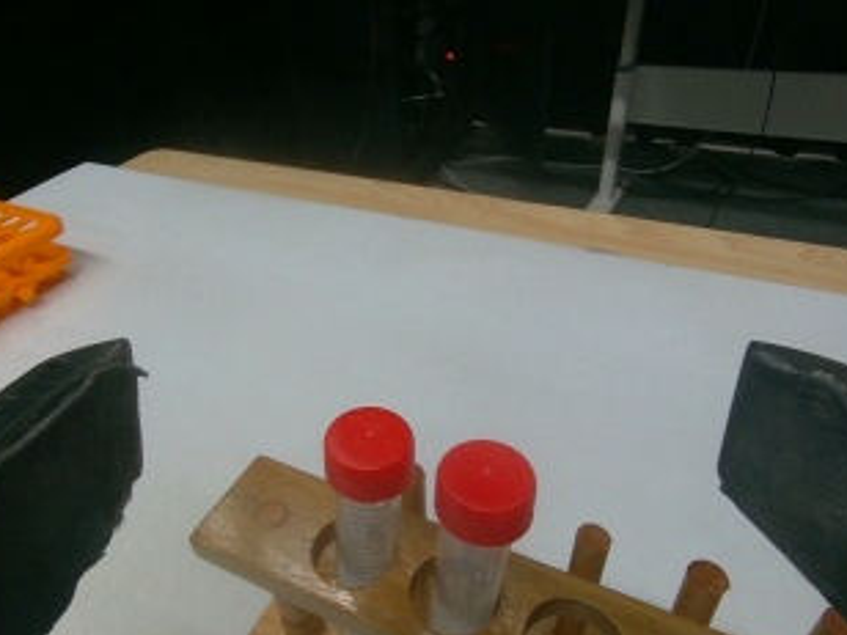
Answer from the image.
The wooden stand seen at [259, 537] is where the red cap seen at [482, 496] has to end up. Which way does it move, left or right?
Left.
From this view, does the red cap seen at [482, 496] appear wider than 0.04 m? Return a boolean.
False
